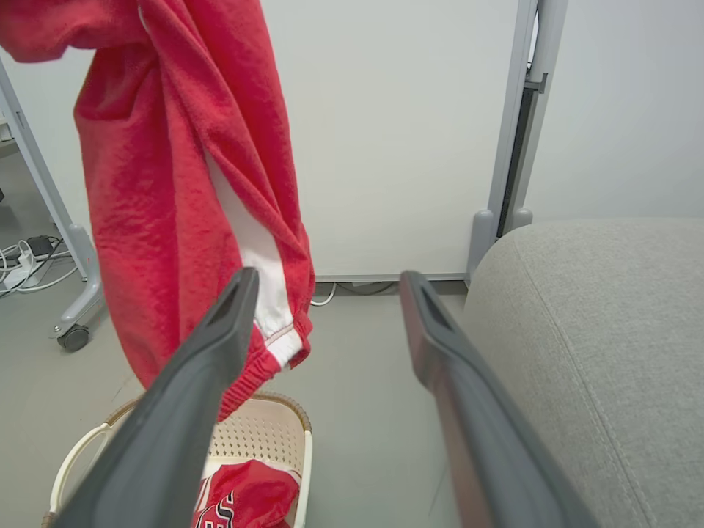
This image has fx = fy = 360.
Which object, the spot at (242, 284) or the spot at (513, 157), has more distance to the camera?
the spot at (513, 157)
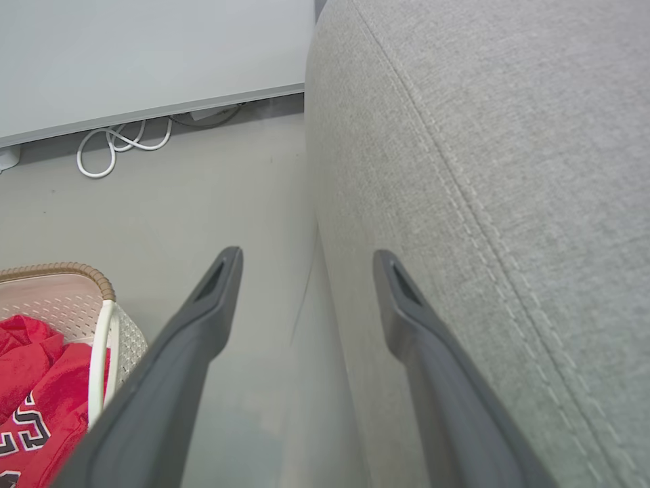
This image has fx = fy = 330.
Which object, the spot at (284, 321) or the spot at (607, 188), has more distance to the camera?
the spot at (284, 321)
